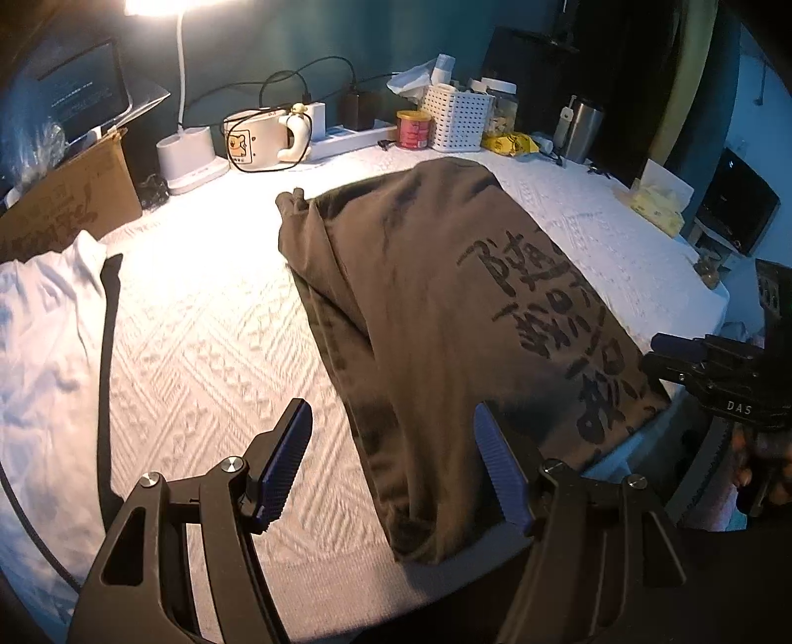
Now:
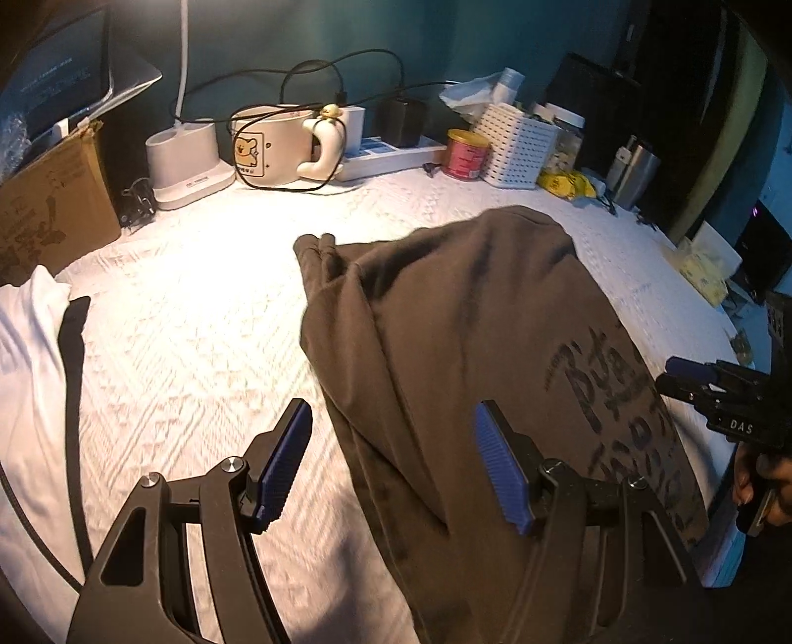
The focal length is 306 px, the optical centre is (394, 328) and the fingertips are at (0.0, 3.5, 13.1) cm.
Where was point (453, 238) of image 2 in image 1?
[389, 180]
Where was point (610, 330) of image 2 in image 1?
[528, 233]
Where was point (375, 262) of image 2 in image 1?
[328, 196]
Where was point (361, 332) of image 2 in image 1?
[316, 234]
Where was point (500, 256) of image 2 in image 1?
[426, 189]
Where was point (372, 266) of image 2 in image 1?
[325, 199]
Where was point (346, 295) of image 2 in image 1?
[308, 217]
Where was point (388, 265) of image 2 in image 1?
[337, 198]
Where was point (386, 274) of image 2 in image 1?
[335, 203]
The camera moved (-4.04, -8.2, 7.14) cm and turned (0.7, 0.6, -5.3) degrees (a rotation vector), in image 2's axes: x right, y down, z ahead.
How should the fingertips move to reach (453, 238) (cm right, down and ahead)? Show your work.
Same point in image 1: (389, 180)
Lens distortion: small
With the camera's turn undone = (389, 180) rotated by (-0.7, -0.6, 5.3) degrees = (399, 185)
Shift in x = 399 − 453 = -54 px
Pixels from centre = 399 − 394 = 5 px
Depth = (focal length × move right − pixels from centre × move ahead) ÷ shift = (306 × (-4.04) − 5 × 7.14) ÷ (-54) = (-1236.24 − 35.7) ÷ (-54) = -1271.94 ÷ (-54) = 23.6 cm
Right of the camera ≈ 4.8 cm
Down from the camera ≈ -7.3 cm
From the fingertips = (right, down, depth) − fingertips = (4.8, -7.3, 23.6) − (0.0, 3.5, 13.1) = (4.8, -10.8, 10.5) cm
Between the fingers? no
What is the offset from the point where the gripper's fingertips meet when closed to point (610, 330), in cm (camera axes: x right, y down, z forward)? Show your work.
Same point in image 1: (528, 233)
Lens distortion: too large to triangulate
Depth ≈ 21.1 cm
Right of the camera ≈ 18.2 cm
Down from the camera ≈ 0.2 cm
From the fingertips = (right, down, depth) − fingertips = (18.2, 0.2, 21.1) − (0.0, 3.5, 13.1) = (18.2, -3.3, 8.0) cm
Between the fingers? no
